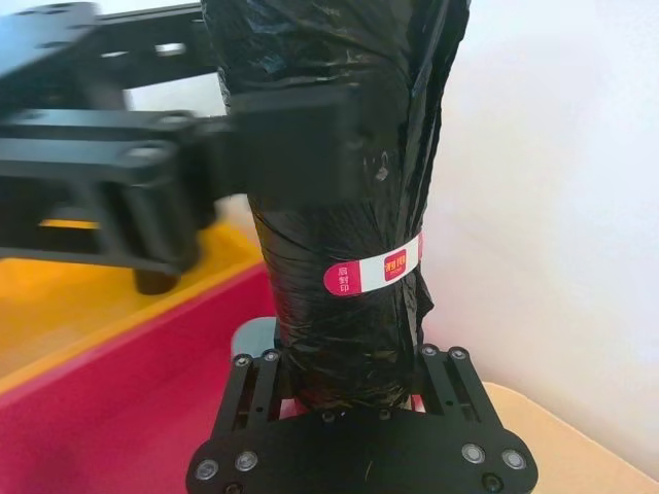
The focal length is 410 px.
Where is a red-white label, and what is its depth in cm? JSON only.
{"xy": [376, 270], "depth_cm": 10.6}
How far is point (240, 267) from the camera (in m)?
0.350
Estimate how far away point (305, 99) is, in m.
0.079
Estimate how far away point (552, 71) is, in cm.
20.7
